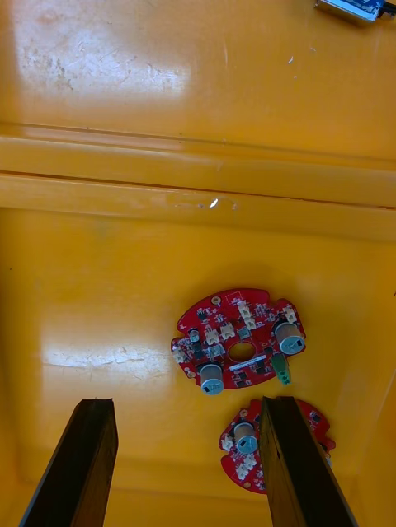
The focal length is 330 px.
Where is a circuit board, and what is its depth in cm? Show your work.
Position in the image: (214, 328)
Edges: (175, 359), (298, 318)
Size in pixels = √((298 - 175)² + (359 - 318)²) = 130 px
Actual size ≈ 9.1 cm
Distance = focal length × actual size / size in pixels = 330 × 9.1 / 130 = 23.1 cm
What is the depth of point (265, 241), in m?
0.213
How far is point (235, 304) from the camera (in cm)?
21.4
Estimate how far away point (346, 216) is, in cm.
14.1
